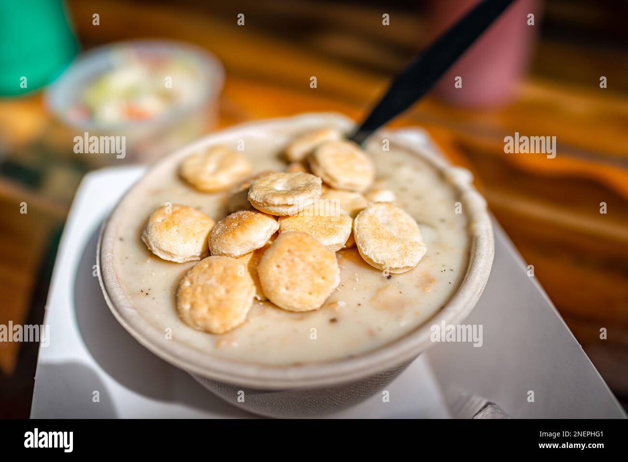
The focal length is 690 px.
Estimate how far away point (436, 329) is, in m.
0.173
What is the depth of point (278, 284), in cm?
17.6
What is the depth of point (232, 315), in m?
0.175
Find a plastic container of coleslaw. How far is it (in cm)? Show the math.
Position in the image: (136, 100)
Edges: (56, 118), (223, 80)
Span in pixels = sqrt((223 - 56)**2 + (118 - 80)**2) = 171 px
Real span ~ 8.4 cm
Depth = focal length * real span / span in pixels = 690 * 8.4 / 171 = 33.9 cm
